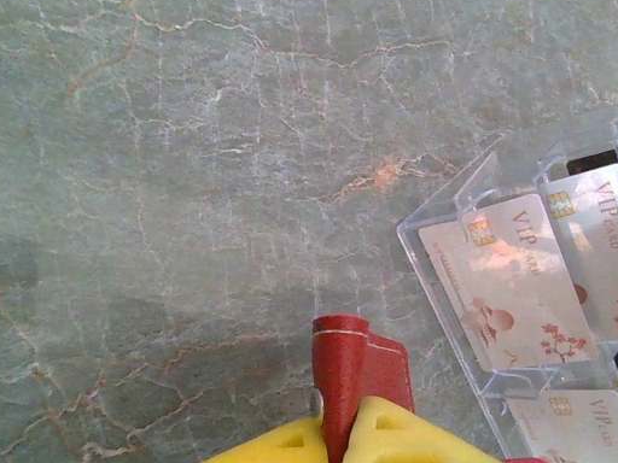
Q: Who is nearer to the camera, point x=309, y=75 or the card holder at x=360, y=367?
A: The card holder at x=360, y=367
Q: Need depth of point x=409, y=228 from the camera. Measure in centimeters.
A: 21.1 cm
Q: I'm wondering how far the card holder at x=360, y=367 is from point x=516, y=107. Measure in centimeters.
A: 24.1 cm
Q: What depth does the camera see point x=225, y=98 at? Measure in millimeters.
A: 172 mm
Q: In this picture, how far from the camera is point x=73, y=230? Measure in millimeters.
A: 141 mm
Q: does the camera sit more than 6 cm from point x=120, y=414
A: Yep
